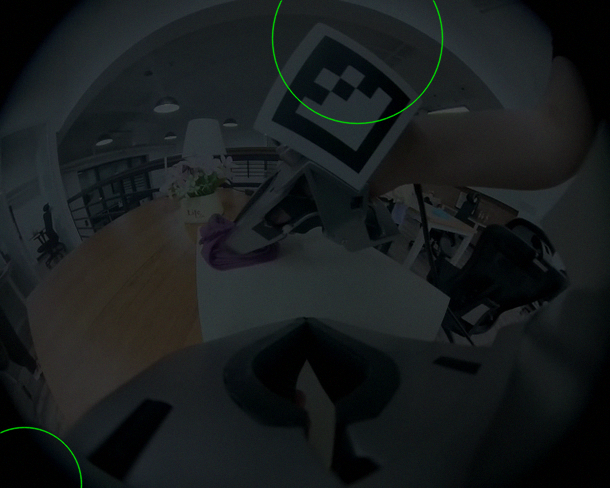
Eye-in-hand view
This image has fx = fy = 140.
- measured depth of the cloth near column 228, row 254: 15 centimetres
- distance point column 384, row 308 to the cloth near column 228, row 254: 18 centimetres
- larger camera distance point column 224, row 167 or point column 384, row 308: Point column 224, row 167
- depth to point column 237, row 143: 455 centimetres
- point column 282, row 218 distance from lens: 11 centimetres
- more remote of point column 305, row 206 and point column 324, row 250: Point column 324, row 250
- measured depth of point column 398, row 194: 85 centimetres
